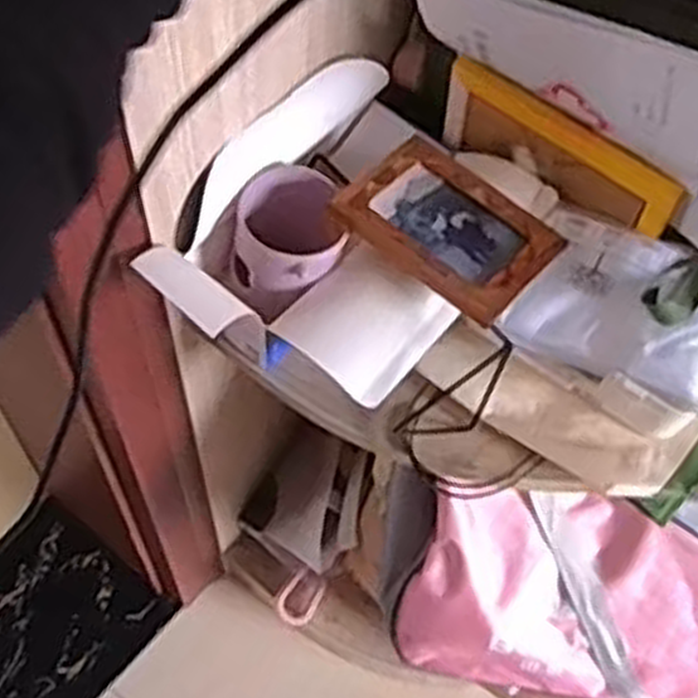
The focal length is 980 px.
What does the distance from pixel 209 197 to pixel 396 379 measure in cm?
20.3

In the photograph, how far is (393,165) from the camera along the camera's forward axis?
80.2 cm

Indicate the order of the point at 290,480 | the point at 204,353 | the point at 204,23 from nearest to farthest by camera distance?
the point at 204,23, the point at 204,353, the point at 290,480

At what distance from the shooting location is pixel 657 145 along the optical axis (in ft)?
2.346

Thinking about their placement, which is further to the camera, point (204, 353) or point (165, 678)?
point (165, 678)

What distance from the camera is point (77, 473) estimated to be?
1.447m

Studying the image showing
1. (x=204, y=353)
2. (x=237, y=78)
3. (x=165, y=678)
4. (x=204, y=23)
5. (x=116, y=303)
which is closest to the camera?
(x=204, y=23)

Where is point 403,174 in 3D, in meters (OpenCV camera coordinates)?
(0.043, -0.141, 0.799)

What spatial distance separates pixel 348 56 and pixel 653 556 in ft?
1.696

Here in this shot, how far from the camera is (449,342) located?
79.0 centimetres

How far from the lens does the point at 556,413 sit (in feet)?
2.680

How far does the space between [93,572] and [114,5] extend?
131.2cm

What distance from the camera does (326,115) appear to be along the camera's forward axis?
82.5 cm

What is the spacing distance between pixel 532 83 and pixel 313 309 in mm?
239

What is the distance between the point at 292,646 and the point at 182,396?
0.601 m

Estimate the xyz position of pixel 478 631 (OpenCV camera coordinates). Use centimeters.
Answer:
(11.6, 25.7, 90.0)

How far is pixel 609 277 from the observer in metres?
0.781

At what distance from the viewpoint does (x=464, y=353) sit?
78.6 cm

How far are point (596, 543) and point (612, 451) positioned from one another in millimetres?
152

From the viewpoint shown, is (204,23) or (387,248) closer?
(204,23)

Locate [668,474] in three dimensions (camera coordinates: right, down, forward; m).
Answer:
(0.250, 0.099, 0.789)

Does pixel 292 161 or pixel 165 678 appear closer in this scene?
pixel 292 161

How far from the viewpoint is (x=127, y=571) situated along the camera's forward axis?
1.440 m
